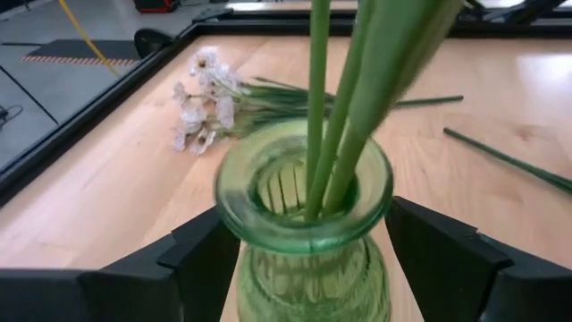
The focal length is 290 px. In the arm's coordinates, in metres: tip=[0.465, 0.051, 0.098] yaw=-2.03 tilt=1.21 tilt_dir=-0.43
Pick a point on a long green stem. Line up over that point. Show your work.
Long green stem: pixel (316, 117)
Where the gripper would land: (315, 214)
Offset right in the picture ≈ 0.002 m
Offset up in the picture ≈ 0.001 m
Picture right, in the arm's axes = (cos(yaw), sin(yaw)) = (cos(-2.03), sin(-2.03)) = (-0.443, -0.896)
Picture up, in the arm's axes = (-sin(yaw), cos(yaw)) = (0.896, -0.443)
Move = offset right × picture right + offset up × picture up = 0.002 × (-0.443, -0.896) + 0.001 × (0.896, -0.443) = (0.000, -0.002) m
Goal = tip + move = (0.465, 0.051) + (0.000, -0.002) = (0.465, 0.049) m
Length of the move = √(0.000² + (-0.002)²) = 0.002 m
Lined up before the move (within 0.02 m)? 0.002 < 0.02, so yes
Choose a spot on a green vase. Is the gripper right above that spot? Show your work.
Green vase: pixel (313, 272)
Where the gripper would land: (315, 214)
Offset right in the picture ≈ -0.002 m
Offset up in the picture ≈ -0.020 m
Picture right, in the arm's axes = (cos(yaw), sin(yaw)) = (cos(-2.03), sin(-2.03)) = (-0.443, -0.896)
Picture up, in the arm's axes = (-sin(yaw), cos(yaw)) = (0.896, -0.443)
Move = offset right × picture right + offset up × picture up = -0.002 × (-0.443, -0.896) + (-0.020) × (0.896, -0.443) = (-0.017, 0.011) m
Goal = tip + move = (0.465, 0.051) + (-0.017, 0.011) = (0.448, 0.062) m
Length of the move = √((-0.017)² + 0.011²) = 0.02025 m
Lined up (within 0.02 m)? 0.02025 ≥ 0.02, so no
